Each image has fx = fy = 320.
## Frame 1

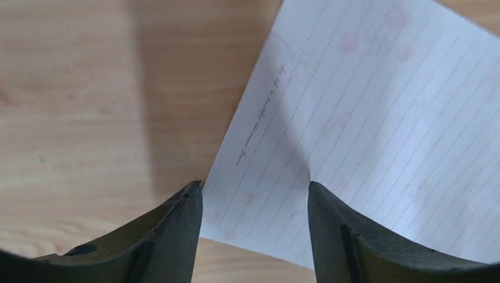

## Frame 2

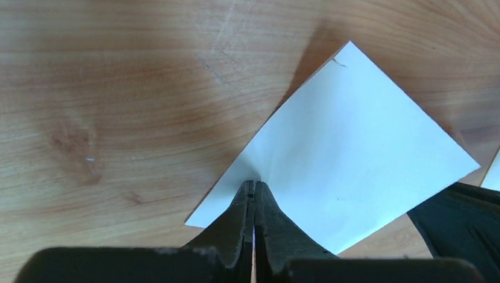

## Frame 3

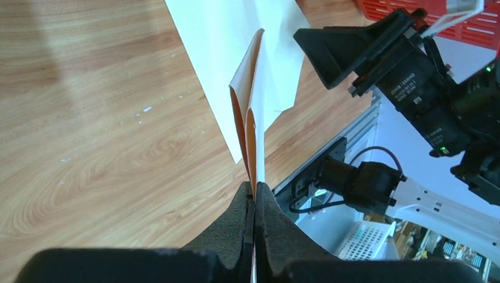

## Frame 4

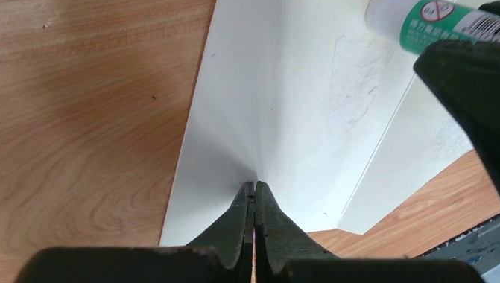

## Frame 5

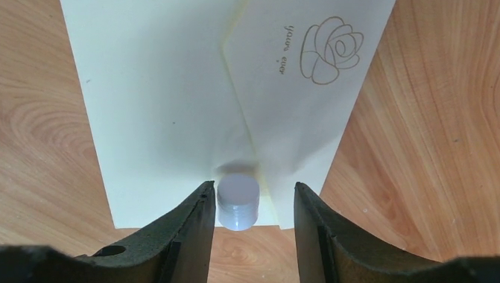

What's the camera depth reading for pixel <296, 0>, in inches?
4.3 inches.

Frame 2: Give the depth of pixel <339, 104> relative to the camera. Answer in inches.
5.2 inches.

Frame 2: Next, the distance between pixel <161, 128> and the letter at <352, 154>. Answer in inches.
3.5 inches.

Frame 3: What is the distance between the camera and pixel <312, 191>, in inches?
24.3 inches.

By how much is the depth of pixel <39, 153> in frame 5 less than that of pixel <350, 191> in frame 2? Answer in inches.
1.1 inches.

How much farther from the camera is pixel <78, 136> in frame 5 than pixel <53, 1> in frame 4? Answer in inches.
1.9 inches.

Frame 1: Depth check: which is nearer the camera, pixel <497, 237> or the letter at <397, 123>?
The letter at <397, 123>.

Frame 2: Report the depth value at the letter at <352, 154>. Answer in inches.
6.0 inches.

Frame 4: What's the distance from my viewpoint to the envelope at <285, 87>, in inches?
5.2 inches.

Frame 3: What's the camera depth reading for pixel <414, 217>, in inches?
20.0 inches.

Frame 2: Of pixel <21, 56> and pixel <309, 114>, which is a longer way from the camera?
Pixel <309, 114>.

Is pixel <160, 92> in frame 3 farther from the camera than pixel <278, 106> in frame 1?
Yes.

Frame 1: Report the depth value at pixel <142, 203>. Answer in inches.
6.0 inches.

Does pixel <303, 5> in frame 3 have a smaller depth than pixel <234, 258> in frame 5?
No.

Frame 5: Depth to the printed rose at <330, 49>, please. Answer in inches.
4.8 inches.

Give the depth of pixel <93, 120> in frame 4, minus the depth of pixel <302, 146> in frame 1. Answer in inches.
-1.5 inches.

